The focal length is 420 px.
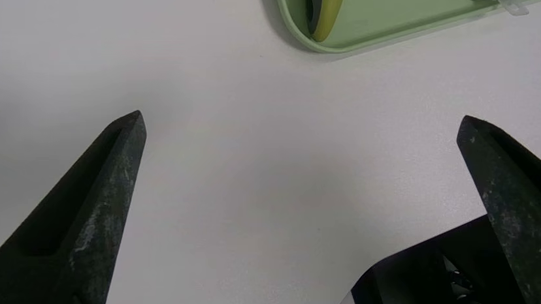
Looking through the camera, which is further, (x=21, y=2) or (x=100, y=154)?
(x=21, y=2)

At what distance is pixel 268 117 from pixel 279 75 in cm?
2.8

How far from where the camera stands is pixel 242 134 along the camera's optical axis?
0.264 meters

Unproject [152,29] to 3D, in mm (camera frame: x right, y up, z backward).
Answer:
(-70, 73, -248)

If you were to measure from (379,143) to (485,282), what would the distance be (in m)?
0.217

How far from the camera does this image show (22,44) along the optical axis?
0.231m

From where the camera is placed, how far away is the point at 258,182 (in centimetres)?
26.8

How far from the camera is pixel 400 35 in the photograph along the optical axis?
0.897 ft

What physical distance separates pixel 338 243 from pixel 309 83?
0.356 feet

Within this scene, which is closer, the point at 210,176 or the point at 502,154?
the point at 502,154

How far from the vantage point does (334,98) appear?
10.97 inches

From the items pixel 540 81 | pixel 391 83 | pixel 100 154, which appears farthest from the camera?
pixel 540 81

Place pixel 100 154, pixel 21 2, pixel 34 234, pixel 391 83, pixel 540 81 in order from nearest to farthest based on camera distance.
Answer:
1. pixel 34 234
2. pixel 100 154
3. pixel 21 2
4. pixel 391 83
5. pixel 540 81

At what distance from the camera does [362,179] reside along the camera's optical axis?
287mm

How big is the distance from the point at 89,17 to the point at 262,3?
0.339ft

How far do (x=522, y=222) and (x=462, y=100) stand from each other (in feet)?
0.760

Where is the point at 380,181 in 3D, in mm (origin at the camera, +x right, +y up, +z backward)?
(76, -20, -290)

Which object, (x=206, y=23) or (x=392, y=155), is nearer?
(x=206, y=23)

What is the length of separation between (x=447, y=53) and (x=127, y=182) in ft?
0.858

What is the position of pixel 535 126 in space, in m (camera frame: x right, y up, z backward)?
(0.203, 0.019, -0.321)

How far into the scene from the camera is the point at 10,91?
23.0 cm

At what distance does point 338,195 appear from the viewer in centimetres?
28.3

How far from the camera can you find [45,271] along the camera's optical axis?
0.074 metres
